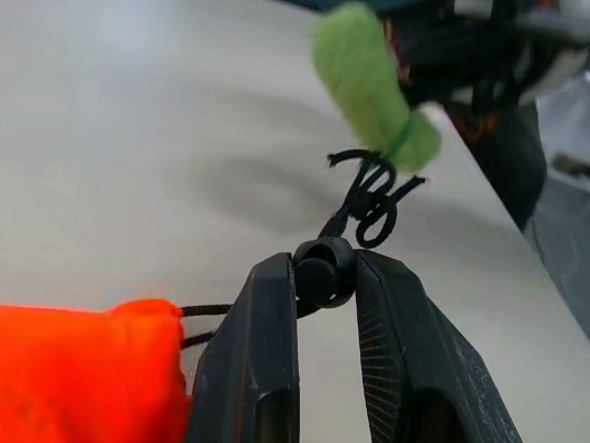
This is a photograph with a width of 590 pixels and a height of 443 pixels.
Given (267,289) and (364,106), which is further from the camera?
(364,106)

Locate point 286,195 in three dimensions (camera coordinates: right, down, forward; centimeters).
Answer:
(-0.5, -1.3, 22.2)

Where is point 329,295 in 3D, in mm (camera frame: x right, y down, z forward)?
(7, 16, 95)

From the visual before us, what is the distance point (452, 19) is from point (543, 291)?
14.9cm

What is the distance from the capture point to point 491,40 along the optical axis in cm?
17.6

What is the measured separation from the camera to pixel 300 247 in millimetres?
106

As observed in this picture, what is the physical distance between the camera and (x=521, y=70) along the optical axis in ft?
0.590

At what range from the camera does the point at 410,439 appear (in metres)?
0.063

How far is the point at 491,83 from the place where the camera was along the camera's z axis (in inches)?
7.27

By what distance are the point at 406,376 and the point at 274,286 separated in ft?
0.095

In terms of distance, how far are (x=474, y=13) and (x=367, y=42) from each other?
0.049 meters

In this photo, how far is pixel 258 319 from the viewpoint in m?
0.070

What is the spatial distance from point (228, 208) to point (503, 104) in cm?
12.7

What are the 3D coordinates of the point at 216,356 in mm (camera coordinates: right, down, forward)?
(-12, 21, 68)

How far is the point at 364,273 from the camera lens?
90mm

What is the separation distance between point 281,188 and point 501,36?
116 millimetres

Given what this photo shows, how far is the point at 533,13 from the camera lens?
168 millimetres

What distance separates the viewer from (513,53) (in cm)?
17.6

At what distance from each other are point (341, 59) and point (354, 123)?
25mm

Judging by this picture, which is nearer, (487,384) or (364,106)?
(487,384)
